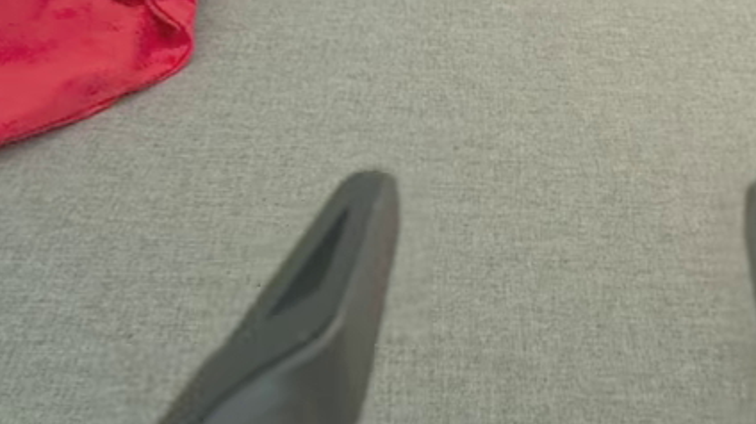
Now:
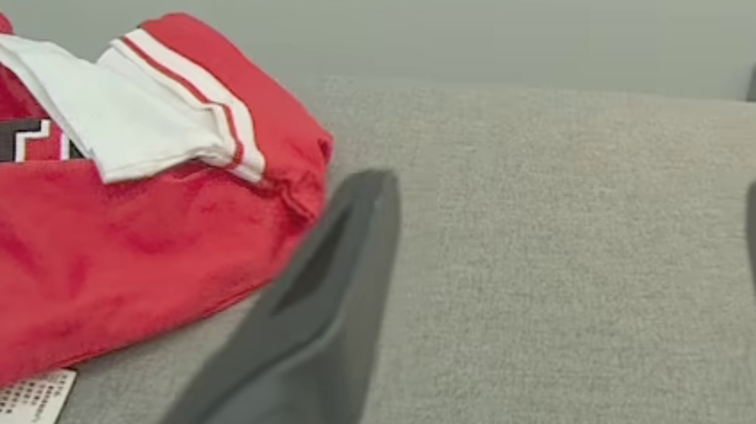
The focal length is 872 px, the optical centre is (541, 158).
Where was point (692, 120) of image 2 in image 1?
out of view
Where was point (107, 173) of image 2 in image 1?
out of view
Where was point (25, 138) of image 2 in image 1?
out of view
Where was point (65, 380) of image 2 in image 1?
out of view
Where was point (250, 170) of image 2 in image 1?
out of view
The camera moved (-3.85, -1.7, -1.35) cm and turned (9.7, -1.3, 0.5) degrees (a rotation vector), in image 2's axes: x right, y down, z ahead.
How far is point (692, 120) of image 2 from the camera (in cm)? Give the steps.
Same point in image 1: out of view, so can't triangulate
Depth ≈ 49.6 cm
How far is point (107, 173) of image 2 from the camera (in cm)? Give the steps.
Same point in image 1: out of view, so can't triangulate
Depth ≈ 32.5 cm
